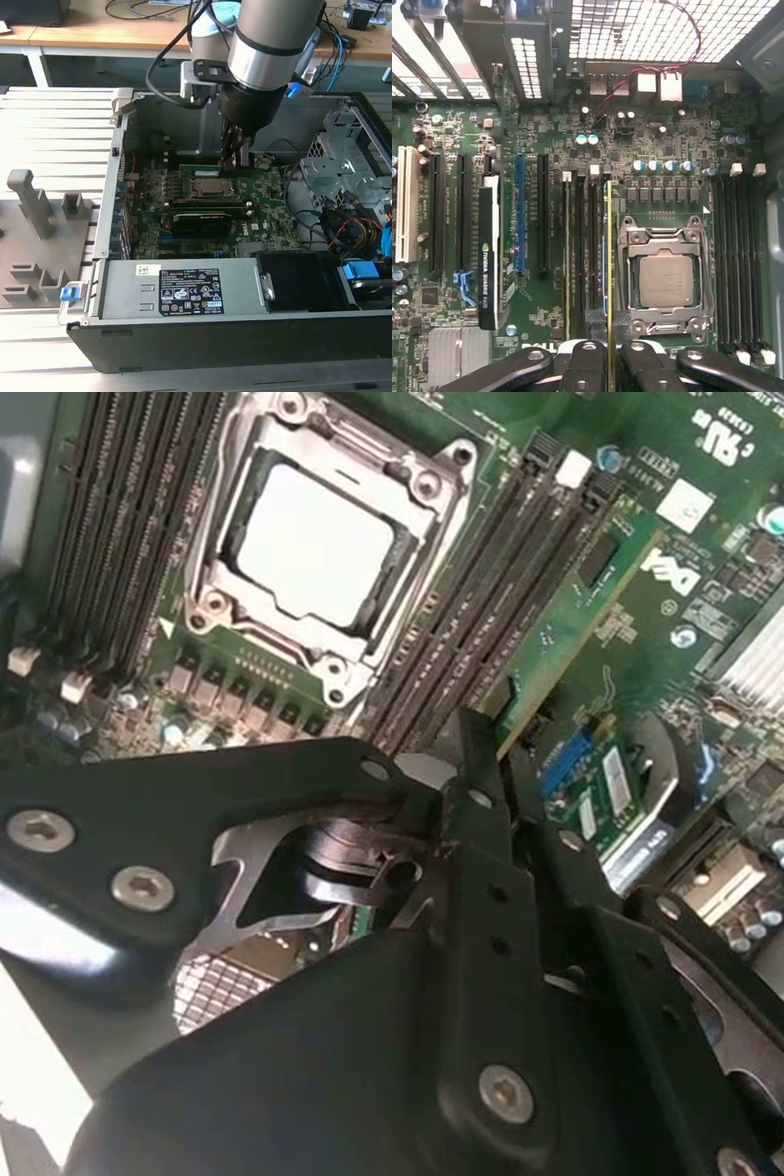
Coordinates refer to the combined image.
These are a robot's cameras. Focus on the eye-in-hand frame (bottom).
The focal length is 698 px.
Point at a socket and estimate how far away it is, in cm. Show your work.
Pixel: (313, 542)
Opposite edges: (262, 650), (373, 421)
Size in the image = sqrt((373 - 262)**2 + (650 - 421)**2) = 254 px
Physical size ~ 8.4 cm
Distance = focal length * physical size / size in the image = 698 * 8.4 / 254 = 23.1 cm
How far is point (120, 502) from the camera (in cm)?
22.9
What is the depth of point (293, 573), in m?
0.230
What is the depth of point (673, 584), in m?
0.226
